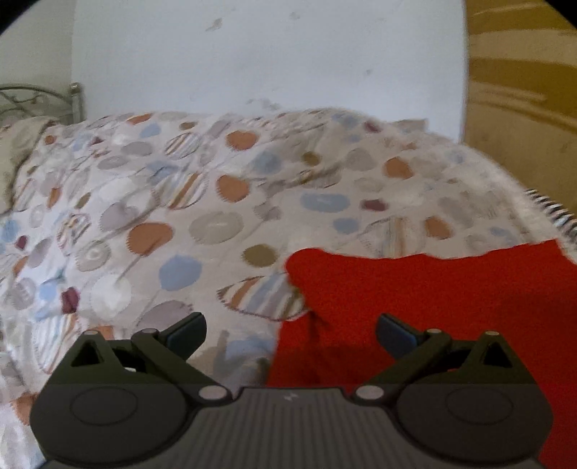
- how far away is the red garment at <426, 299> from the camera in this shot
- 19.8 centimeters
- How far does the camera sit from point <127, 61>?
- 100.5 centimeters
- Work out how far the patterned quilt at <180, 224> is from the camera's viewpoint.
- 33.7 centimeters
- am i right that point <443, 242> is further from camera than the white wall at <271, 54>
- No
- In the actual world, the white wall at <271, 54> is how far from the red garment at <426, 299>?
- 136.9 centimeters
